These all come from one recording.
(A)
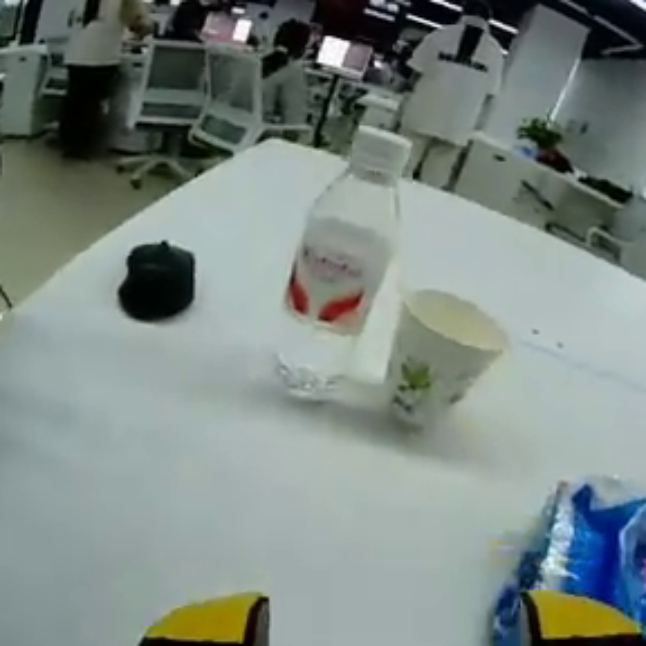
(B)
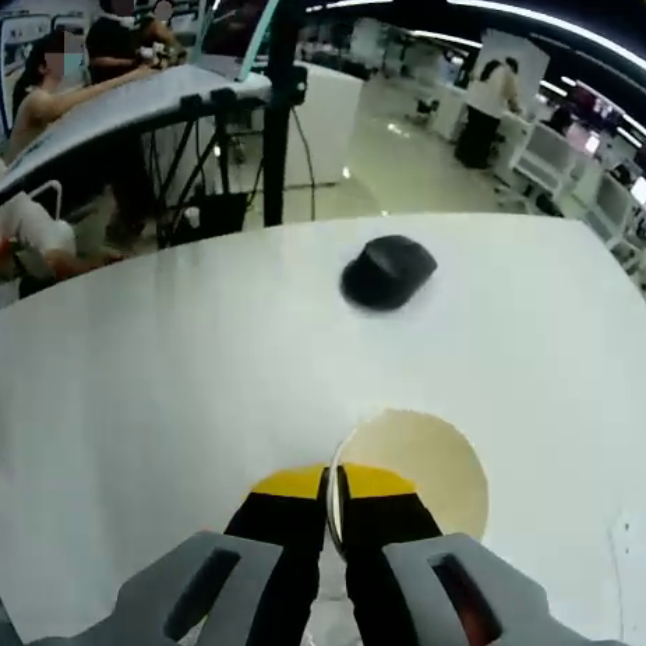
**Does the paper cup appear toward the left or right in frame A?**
Right.

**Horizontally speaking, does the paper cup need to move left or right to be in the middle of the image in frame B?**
Left.

